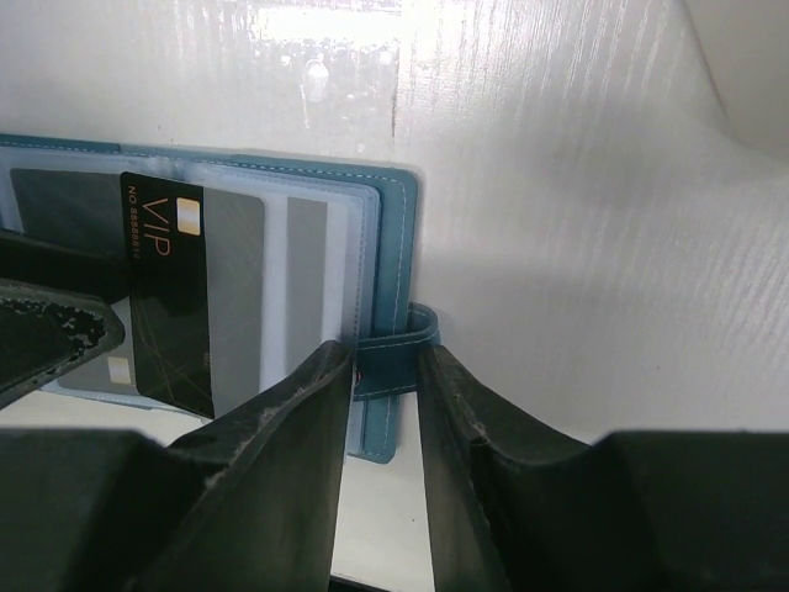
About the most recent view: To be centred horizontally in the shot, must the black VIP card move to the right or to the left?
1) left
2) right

2) right

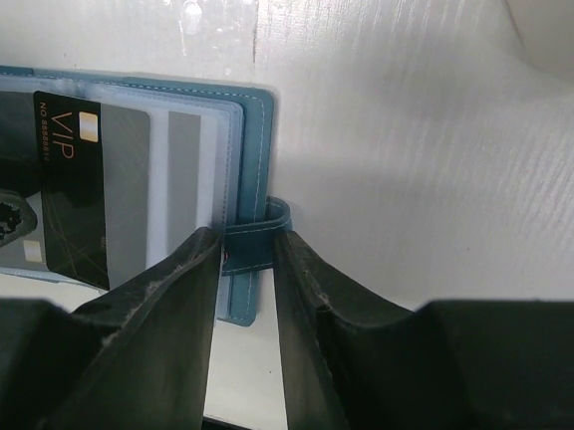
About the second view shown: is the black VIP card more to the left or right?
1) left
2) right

1) left

